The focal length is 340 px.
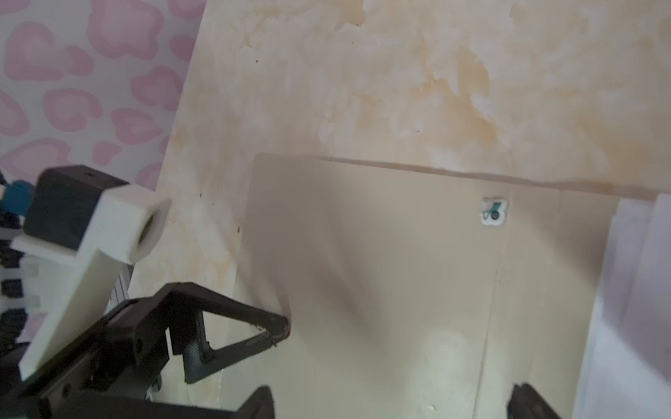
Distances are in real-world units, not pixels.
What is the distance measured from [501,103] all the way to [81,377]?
0.779 ft

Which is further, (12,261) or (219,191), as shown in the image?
(219,191)

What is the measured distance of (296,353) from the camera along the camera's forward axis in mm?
248

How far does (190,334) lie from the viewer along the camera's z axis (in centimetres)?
25.9

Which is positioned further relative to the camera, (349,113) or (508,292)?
(349,113)

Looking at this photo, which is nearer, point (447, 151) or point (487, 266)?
point (487, 266)

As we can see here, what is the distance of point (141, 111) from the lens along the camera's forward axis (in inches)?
21.61

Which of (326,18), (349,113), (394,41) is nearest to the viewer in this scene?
(394,41)

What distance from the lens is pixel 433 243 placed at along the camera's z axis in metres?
0.17

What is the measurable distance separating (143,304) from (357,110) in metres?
0.18

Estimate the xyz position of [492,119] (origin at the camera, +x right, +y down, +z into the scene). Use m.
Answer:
(0.073, -0.039, 0.150)

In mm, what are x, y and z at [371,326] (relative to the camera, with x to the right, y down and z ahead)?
(22, 63, 194)

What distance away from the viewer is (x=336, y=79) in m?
0.24

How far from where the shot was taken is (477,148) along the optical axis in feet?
0.51

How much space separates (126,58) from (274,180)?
35.6 centimetres

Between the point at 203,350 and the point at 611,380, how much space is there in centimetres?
24.7

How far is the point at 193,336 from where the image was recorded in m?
0.26

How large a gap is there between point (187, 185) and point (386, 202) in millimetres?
309

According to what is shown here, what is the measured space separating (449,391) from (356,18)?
0.708ft

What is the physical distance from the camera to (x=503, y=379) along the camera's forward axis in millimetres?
135

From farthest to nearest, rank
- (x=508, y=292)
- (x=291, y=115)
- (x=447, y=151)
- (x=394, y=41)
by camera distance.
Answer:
(x=291, y=115) > (x=394, y=41) > (x=447, y=151) > (x=508, y=292)

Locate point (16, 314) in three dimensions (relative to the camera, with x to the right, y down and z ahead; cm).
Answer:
(-15.2, 4.8, 19.4)

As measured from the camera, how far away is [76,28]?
1.531 feet
